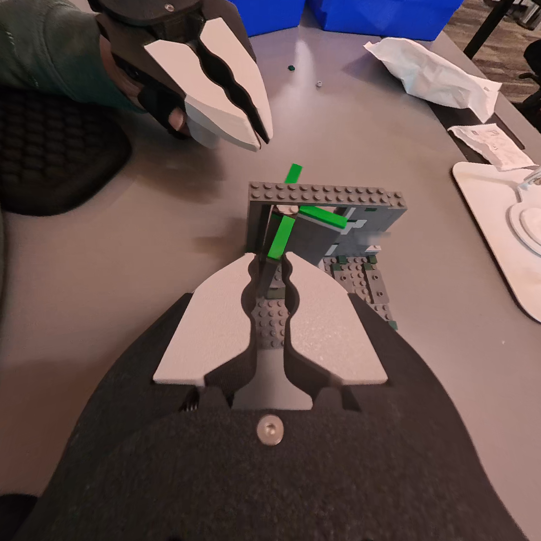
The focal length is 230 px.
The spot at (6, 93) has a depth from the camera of 22.3 cm.
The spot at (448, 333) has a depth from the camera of 20.9 cm.
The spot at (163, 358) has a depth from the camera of 6.9 cm.
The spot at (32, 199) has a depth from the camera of 18.8 cm.
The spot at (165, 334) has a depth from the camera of 7.6 cm.
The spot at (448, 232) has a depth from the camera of 26.3 cm.
